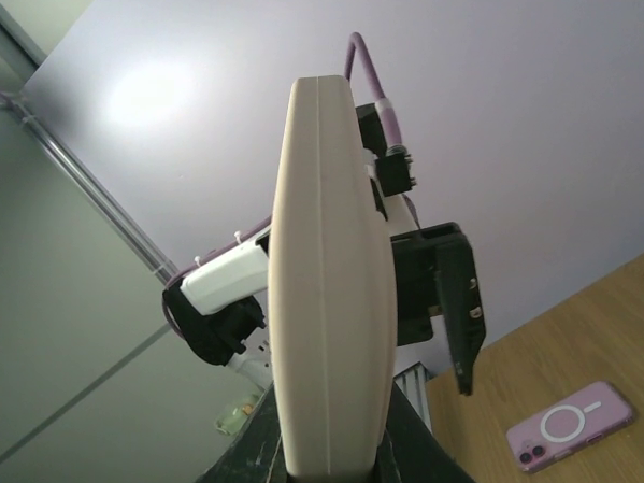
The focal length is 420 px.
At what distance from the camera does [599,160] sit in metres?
0.71

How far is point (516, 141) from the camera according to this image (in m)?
0.72

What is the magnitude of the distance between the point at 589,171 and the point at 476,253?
0.775ft

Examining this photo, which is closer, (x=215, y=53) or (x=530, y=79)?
(x=530, y=79)

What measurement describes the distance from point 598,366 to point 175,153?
30.95 inches

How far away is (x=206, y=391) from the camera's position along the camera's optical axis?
100.7 cm

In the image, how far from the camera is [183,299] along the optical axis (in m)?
0.52

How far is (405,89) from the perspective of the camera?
28.45 inches

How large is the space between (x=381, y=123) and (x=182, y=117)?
0.60 metres

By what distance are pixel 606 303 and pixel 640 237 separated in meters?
0.18

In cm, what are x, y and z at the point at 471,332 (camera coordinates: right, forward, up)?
(8.0, 22.2, -4.9)

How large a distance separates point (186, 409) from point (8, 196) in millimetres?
620

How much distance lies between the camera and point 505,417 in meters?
0.60

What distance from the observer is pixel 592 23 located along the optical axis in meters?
0.66

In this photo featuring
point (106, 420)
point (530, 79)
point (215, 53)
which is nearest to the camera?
point (530, 79)

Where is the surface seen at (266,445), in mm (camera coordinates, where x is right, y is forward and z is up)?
(-8, 60, -29)

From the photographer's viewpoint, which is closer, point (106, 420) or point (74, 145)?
point (74, 145)

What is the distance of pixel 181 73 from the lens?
768 mm

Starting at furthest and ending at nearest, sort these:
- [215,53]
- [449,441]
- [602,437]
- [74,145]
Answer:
[74,145] → [215,53] → [449,441] → [602,437]

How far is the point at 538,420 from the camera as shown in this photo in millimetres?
551

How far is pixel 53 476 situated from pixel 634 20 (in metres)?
1.65

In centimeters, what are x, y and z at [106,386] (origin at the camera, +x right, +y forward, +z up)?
(-53.1, 103.9, -35.9)

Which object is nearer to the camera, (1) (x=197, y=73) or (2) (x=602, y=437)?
(2) (x=602, y=437)
